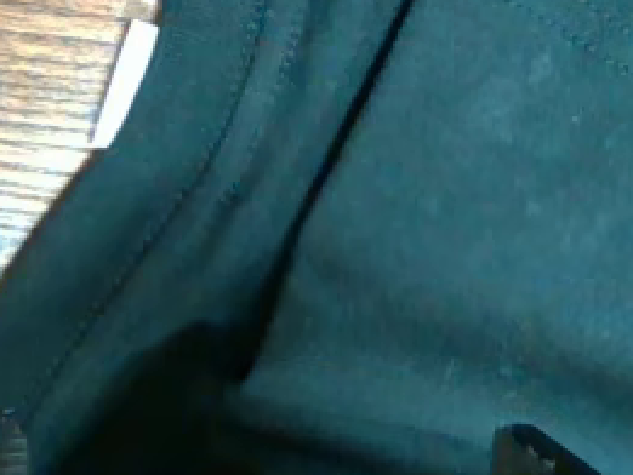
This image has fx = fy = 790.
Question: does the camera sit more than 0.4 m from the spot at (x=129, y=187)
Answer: no

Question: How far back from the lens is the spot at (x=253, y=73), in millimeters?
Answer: around 150 mm

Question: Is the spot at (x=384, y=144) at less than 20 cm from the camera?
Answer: yes

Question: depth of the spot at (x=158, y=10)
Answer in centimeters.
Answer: around 15 cm

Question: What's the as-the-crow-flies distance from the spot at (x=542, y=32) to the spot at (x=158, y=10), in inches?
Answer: around 3 in

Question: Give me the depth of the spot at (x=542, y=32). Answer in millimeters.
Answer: around 159 mm

